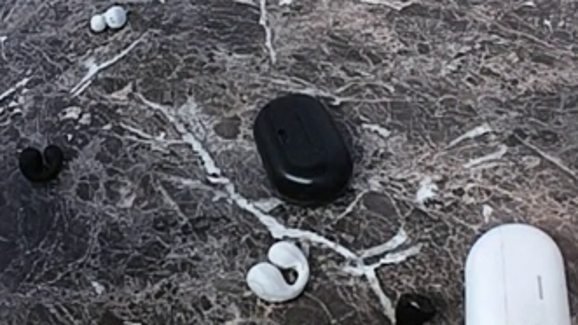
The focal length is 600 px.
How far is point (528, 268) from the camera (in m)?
0.19
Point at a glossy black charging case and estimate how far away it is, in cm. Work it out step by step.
Pixel: (302, 147)
Edges: (264, 166), (339, 133)
Apparent size = sqrt((339 - 264)**2 + (166 - 133)**2) = 82 px
Real size ~ 3.8 cm
Distance = focal length * real size / apparent size = 600 * 3.8 / 82 = 27.8 cm
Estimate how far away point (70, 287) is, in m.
0.27
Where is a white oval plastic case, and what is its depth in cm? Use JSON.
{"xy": [516, 294], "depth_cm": 18.8}
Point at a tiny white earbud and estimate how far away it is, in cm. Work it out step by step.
Pixel: (268, 285)
Edges: (268, 263), (300, 293)
Apparent size = sqrt((300 - 268)**2 + (293 - 263)**2) = 44 px
Real size ~ 1.8 cm
Distance = focal length * real size / apparent size = 600 * 1.8 / 44 = 24.5 cm
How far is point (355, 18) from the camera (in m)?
0.37
